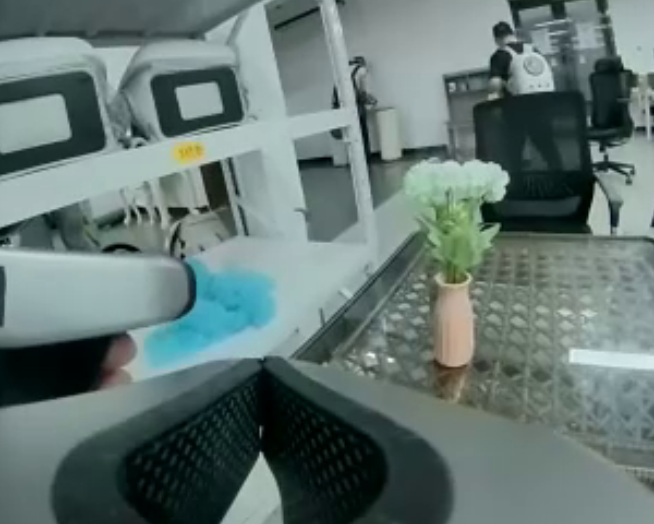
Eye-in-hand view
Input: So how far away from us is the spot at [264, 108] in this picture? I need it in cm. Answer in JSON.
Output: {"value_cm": 117}
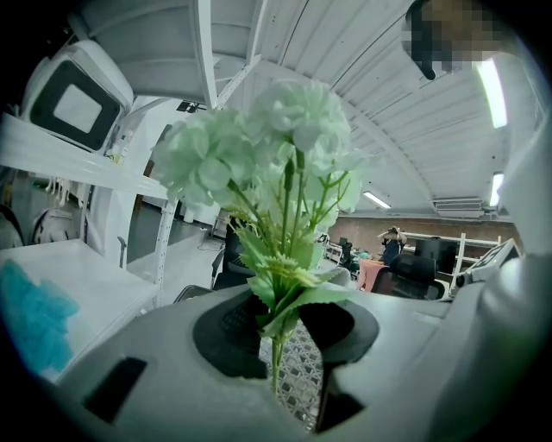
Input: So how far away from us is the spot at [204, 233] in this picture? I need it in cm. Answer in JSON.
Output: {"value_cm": 322}
